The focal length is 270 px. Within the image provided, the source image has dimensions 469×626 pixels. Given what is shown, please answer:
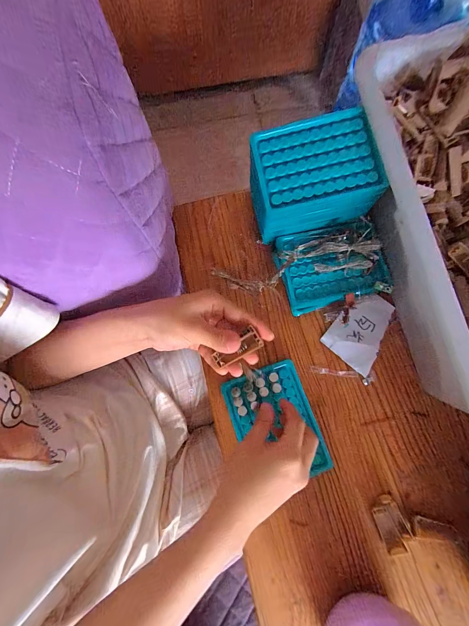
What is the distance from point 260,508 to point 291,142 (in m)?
0.363

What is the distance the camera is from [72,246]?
0.202 m

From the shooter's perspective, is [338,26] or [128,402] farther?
[338,26]

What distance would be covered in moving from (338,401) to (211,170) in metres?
0.968

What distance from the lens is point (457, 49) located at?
0.275 m

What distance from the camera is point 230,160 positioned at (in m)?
1.006

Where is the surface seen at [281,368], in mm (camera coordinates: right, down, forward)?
(58, 70, 334)

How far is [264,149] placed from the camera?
0.291 m

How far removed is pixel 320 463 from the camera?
1.018ft

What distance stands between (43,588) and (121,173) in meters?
0.302

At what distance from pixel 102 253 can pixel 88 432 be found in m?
0.199

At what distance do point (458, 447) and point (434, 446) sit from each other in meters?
0.026

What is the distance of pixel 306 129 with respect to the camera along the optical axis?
290mm

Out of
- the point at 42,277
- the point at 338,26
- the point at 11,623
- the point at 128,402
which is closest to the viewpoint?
the point at 11,623

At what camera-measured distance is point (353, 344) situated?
13.44 inches

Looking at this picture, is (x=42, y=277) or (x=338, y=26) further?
(x=338, y=26)

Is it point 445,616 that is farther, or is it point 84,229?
point 445,616

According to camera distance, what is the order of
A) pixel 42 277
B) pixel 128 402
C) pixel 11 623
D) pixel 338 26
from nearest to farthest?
pixel 11 623 < pixel 42 277 < pixel 128 402 < pixel 338 26

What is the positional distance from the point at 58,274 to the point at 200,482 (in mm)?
292

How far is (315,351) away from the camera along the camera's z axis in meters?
0.349

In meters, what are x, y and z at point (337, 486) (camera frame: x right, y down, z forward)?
(0.122, 0.205, 0.316)

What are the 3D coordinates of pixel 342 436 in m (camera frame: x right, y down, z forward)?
(0.133, 0.152, 0.329)

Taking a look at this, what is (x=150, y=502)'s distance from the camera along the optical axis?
0.324 meters
